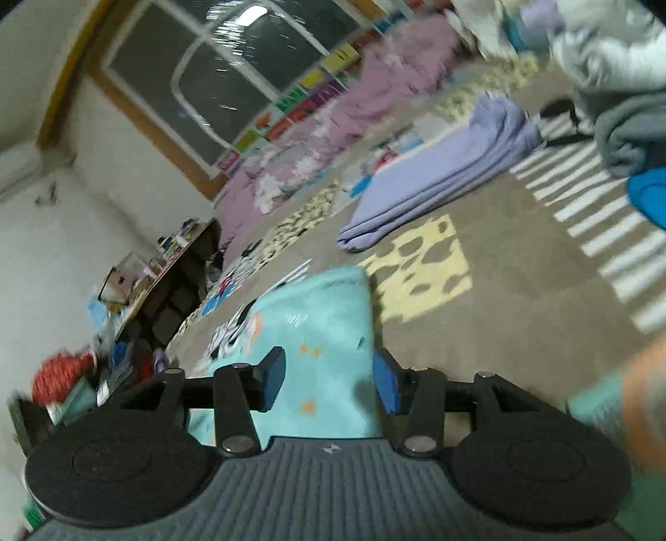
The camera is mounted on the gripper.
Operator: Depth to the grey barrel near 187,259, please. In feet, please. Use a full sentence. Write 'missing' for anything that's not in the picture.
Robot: missing
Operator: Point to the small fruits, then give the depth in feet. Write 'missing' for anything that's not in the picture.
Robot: missing
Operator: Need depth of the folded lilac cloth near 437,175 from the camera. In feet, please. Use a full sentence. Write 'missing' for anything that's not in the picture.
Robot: The folded lilac cloth near 437,175 has a depth from the camera of 1.0 ft.
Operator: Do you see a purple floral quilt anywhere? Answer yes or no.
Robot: yes
